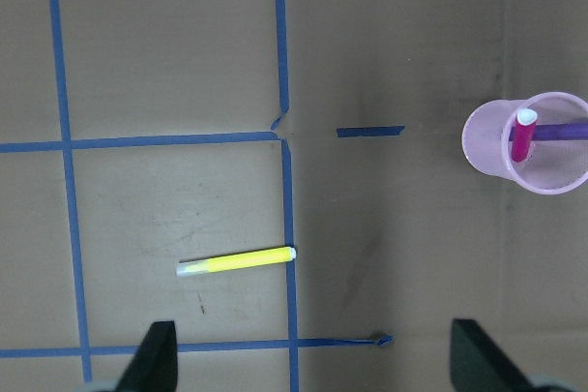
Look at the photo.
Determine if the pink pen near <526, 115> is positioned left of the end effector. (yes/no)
No
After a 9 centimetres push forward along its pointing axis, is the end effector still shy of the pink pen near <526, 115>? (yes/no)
Yes
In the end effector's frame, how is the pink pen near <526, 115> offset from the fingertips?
19.2 centimetres right, 7.5 centimetres up, 22.0 centimetres forward
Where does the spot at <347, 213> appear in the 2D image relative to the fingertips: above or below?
Above
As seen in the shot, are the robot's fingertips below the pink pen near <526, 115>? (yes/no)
Yes
